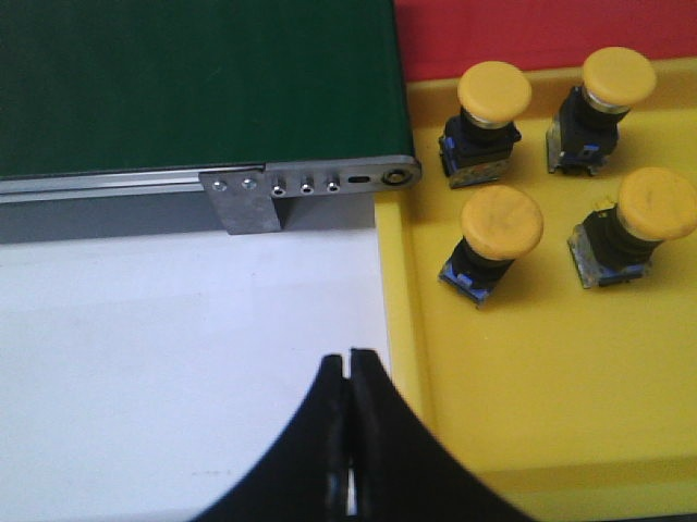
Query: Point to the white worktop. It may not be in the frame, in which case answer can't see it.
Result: x=164, y=360
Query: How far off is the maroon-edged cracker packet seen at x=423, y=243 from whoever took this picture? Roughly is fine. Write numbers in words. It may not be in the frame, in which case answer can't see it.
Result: can't see it
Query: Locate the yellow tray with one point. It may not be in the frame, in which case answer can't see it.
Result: x=523, y=404
